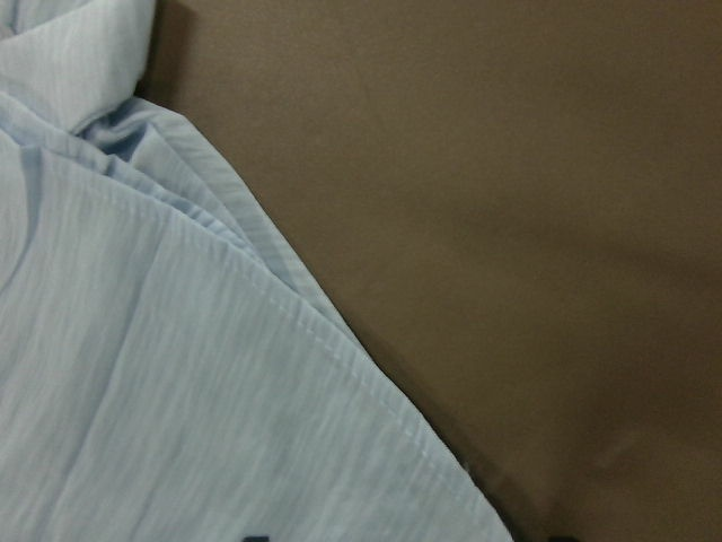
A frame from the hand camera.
Between the point at 401,58 and the point at 10,125, the one that lies farther from the camera is the point at 10,125.
In this image, the depth of the point at 103,227 is roughly 179 mm.
In the real scene, the point at 249,146 and the point at 223,322 are separated by 57 mm, point to point.
The point at 43,461 appears at a camera distance of 188 mm.
